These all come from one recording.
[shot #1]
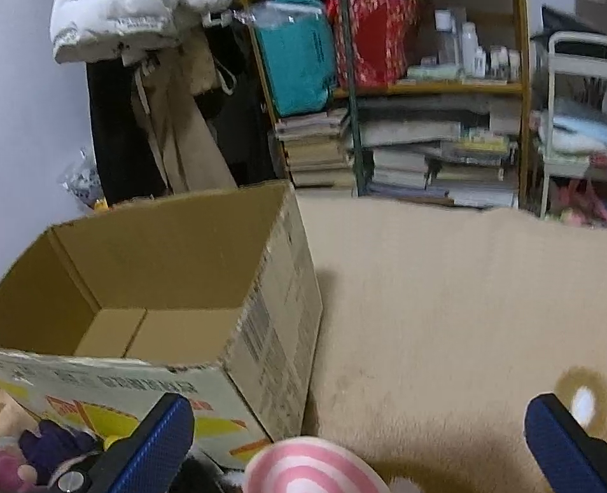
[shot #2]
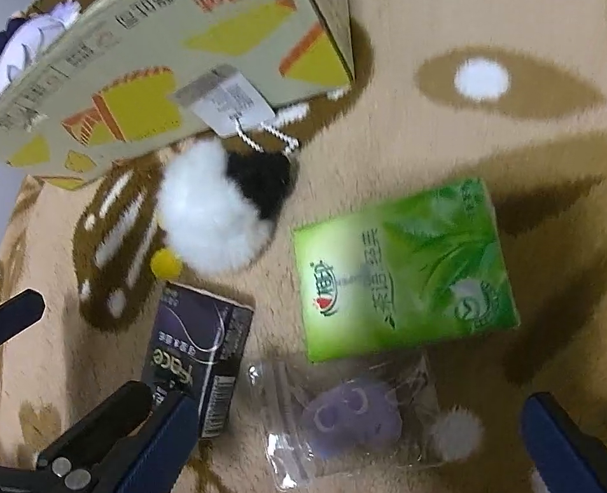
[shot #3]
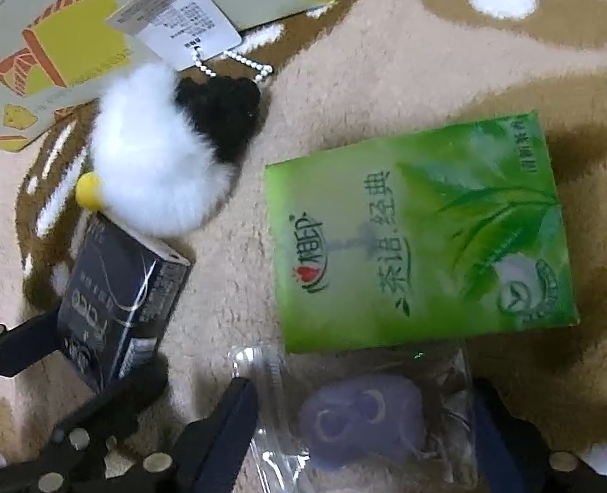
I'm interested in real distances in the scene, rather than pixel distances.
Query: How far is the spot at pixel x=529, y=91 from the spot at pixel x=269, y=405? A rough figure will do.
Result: Approx. 5 inches.
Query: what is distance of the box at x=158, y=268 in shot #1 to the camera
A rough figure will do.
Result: Approx. 12 inches.
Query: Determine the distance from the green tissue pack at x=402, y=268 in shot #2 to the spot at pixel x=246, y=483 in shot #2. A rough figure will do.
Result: Approx. 5 inches.
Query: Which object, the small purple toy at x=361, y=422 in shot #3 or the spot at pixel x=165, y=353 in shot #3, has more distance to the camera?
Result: The spot at pixel x=165, y=353 in shot #3.
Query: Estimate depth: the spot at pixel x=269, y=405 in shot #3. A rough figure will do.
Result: Approx. 4 inches.
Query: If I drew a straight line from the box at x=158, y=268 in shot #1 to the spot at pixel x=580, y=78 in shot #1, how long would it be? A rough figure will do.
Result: Approx. 40 inches.
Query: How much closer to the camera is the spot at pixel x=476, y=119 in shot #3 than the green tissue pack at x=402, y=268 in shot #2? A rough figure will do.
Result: 1 inch.
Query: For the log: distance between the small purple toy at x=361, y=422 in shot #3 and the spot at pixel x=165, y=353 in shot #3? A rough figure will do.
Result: Approx. 3 inches.
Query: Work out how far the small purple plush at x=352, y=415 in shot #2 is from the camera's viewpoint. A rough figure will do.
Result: Approx. 5 inches.
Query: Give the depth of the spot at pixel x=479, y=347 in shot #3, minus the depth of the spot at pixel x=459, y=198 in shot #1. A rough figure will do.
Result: -35 inches.
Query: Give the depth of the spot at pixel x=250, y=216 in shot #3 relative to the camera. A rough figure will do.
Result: Approx. 5 inches.
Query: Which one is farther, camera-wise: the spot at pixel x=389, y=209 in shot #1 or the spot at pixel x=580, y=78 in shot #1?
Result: The spot at pixel x=580, y=78 in shot #1.
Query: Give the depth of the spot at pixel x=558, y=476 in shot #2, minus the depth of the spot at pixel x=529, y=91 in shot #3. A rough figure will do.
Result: -1 inch.
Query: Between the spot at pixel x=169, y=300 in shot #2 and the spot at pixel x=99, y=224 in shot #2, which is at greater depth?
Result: The spot at pixel x=99, y=224 in shot #2.
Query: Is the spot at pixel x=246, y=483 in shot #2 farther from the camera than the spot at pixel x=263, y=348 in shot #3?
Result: Yes.
